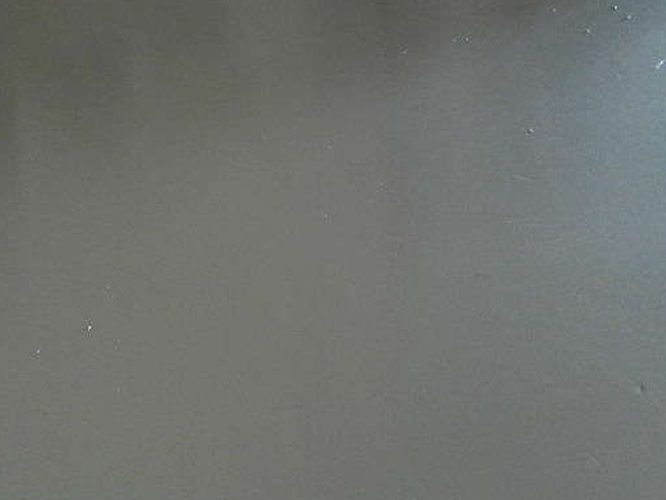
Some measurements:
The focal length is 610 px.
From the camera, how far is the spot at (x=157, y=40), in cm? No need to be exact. Roughly 34 cm.
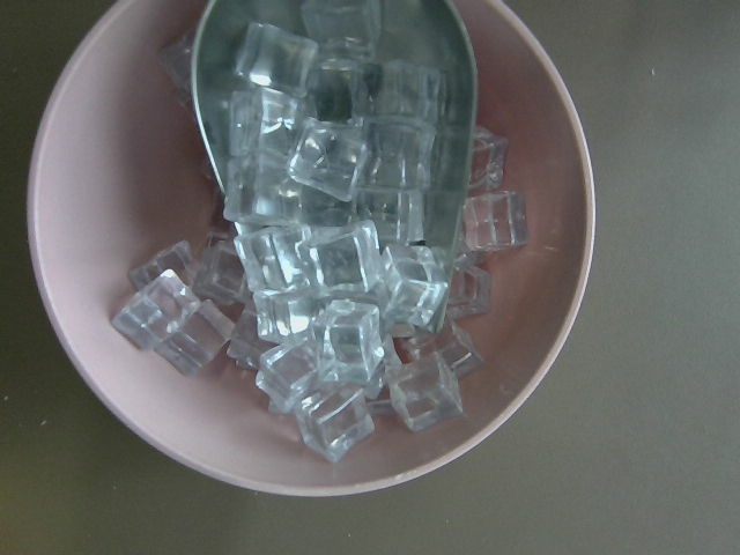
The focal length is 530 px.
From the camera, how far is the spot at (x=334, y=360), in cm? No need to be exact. Roughly 20 cm.
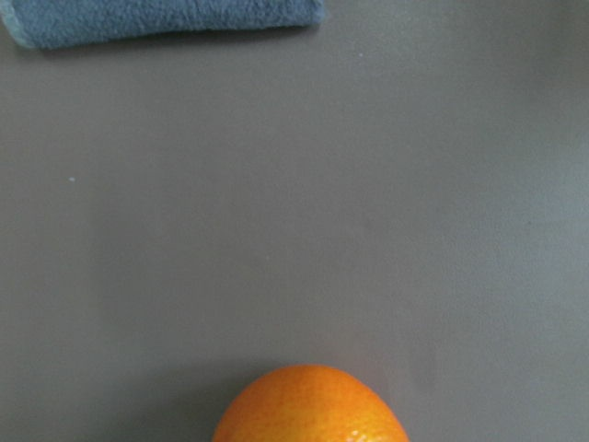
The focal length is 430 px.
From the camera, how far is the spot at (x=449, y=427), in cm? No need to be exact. Roughly 18 cm.
